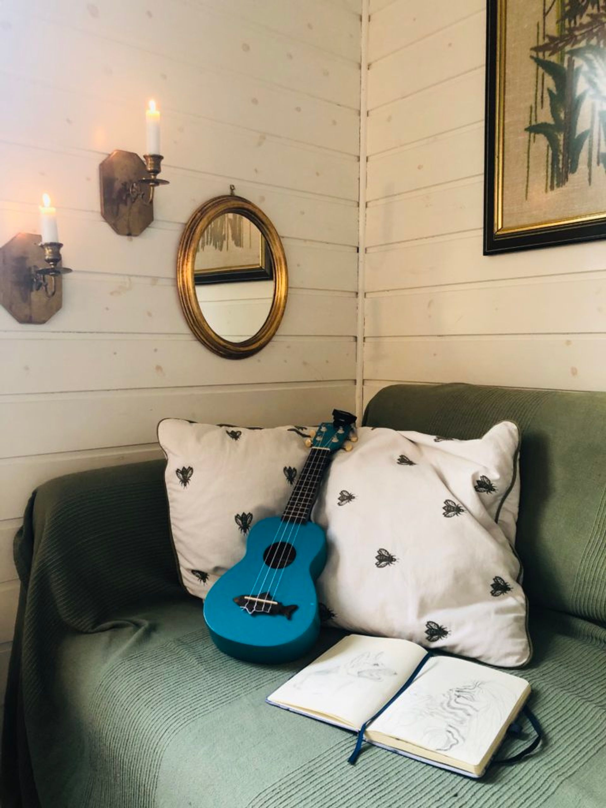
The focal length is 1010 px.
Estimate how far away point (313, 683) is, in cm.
157.1
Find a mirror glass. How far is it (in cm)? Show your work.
Position in the image: (234, 277)
Edge pixels: (228, 212), (238, 342)
Apparent span = √((238 - 228)² + (342 - 212)²) = 130 px
Real span ≈ 29.4 cm
Depth = focal length · real span / apparent span = 1010 · 29.4 / 130 = 228.4 cm
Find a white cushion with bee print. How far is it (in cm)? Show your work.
Position in the image: (427, 543)
Edge pixels: (374, 429), (485, 662)
Apparent span = √((485 - 374)² + (662 - 429)²) = 258 px
Real span ≈ 45.0 cm
Depth = focal length · real span / apparent span = 1010 · 45.0 / 258 = 176.2 cm
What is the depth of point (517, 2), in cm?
210.8
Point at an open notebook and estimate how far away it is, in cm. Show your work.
Position in the image: (422, 712)
Edge pixels: (288, 680), (511, 721)
Apparent span = √((511 - 288)² + (721 - 680)²) = 227 px
Real span ≈ 34.2 cm
Depth = focal length · real span / apparent span = 1010 · 34.2 / 227 = 152.2 cm
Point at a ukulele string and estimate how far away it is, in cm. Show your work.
Position in the image: (298, 525)
Edge pixels: (272, 596), (329, 438)
Apparent span = √((329 - 272)² + (596 - 438)²) = 168 px
Real span ≈ 31.6 cm
Depth = focal length · real span / apparent span = 1010 · 31.6 / 168 = 190.0 cm
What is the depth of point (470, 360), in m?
2.29
